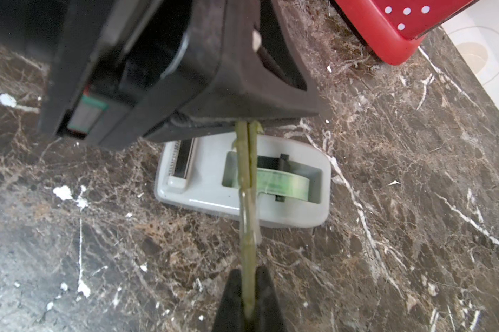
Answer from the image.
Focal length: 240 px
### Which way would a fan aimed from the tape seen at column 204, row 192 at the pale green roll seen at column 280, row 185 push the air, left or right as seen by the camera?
right

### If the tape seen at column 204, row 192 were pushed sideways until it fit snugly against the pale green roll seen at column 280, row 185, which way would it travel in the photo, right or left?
right

